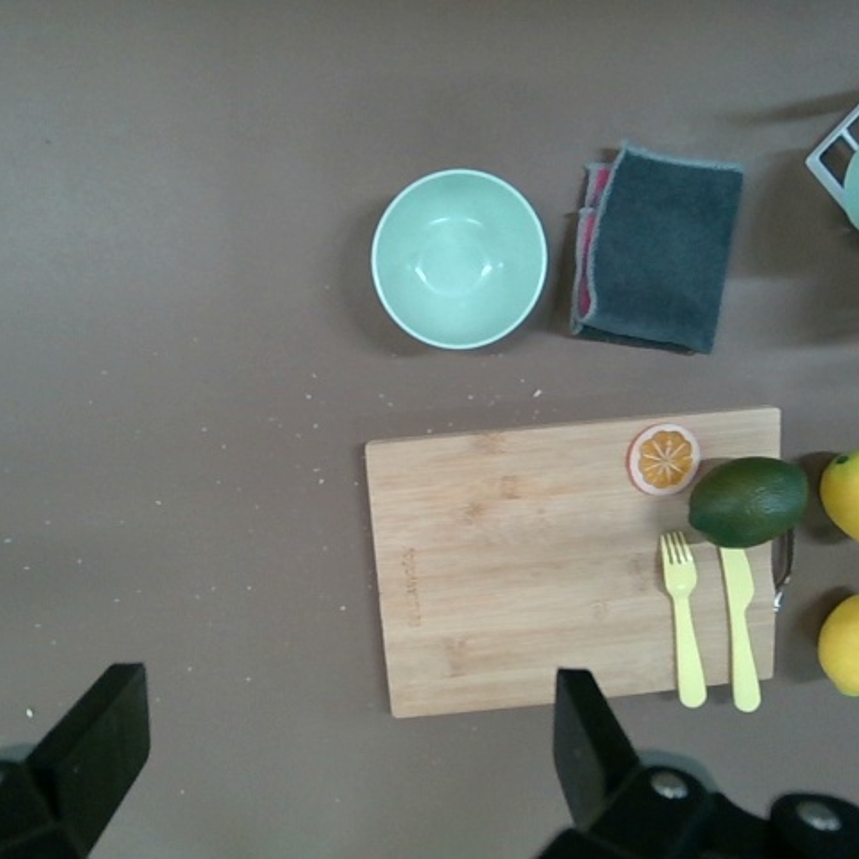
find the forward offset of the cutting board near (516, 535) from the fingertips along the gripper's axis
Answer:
About 38.5 cm.
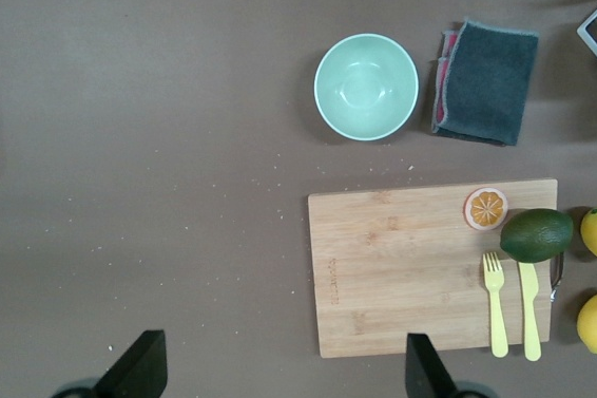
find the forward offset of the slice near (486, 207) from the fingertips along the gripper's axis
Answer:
About 37.1 cm.
